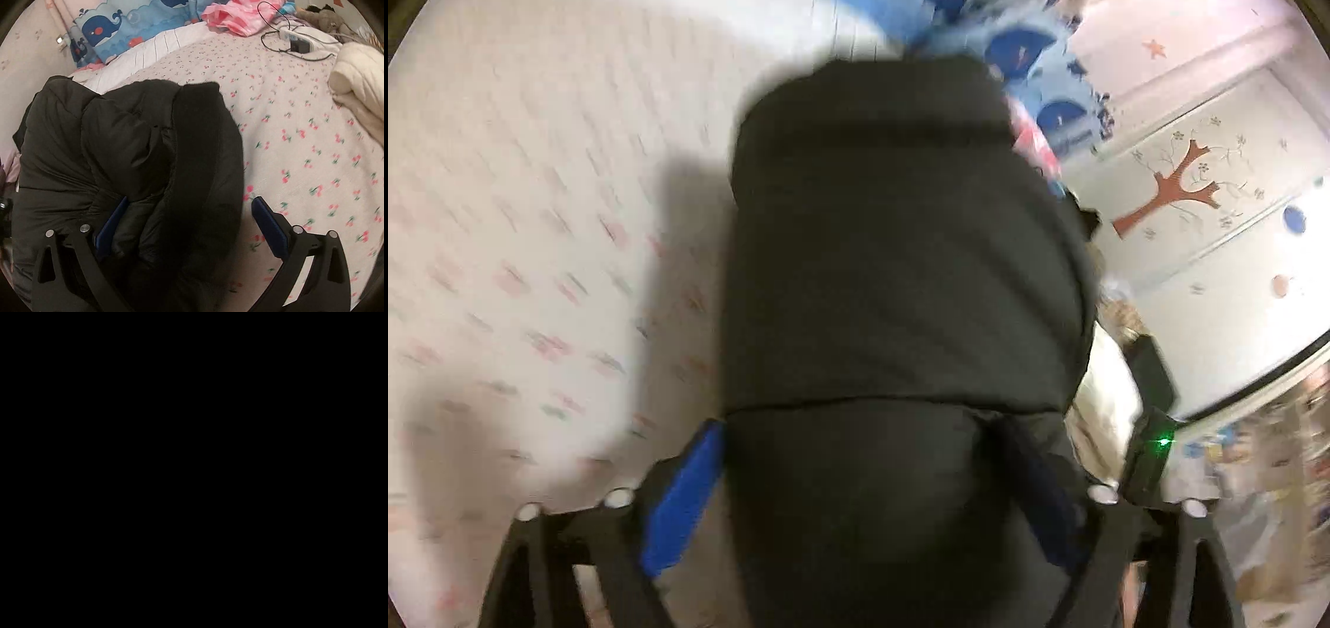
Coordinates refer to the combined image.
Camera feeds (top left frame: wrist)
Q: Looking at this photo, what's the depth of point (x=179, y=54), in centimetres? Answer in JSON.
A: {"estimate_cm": 40.7}
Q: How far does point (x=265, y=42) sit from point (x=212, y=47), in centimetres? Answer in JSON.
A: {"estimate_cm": 17.9}
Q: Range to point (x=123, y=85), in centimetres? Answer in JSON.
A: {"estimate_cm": 45.5}
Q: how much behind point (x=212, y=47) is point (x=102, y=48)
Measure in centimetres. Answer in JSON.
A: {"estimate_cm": 26.0}
